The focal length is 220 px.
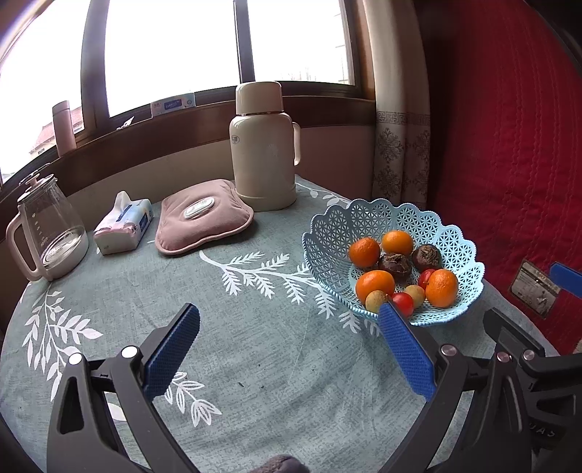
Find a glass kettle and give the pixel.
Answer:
(47, 226)

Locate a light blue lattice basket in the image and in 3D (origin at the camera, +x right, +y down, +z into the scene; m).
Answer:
[367, 218], at (0.117, -0.033, 0.316)

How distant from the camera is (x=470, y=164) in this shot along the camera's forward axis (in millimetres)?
689

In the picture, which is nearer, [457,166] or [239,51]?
[239,51]

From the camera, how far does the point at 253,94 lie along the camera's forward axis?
330 millimetres

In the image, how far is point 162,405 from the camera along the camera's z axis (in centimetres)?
13.4

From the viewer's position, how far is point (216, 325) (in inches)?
8.45

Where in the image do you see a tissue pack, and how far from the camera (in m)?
(123, 226), 0.318 m

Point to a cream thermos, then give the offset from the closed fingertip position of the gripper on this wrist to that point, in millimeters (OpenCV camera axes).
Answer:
(263, 145), offset (-44, -203, 239)

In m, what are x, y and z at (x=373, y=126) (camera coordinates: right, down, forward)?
(0.375, -0.500, 0.844)

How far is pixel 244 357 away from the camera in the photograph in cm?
18.4

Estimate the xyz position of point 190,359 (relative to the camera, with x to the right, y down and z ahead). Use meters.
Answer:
(-0.095, 0.115, 0.180)

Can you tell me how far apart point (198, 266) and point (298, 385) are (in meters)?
0.204

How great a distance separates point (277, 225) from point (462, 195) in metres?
0.901

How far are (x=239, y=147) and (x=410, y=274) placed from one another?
341mm

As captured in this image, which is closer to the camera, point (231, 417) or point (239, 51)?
point (231, 417)

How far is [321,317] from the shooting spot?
0.218m

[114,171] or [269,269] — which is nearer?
[269,269]

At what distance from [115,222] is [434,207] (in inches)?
46.29

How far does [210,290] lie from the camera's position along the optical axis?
0.255 metres

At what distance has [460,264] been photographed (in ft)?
0.714
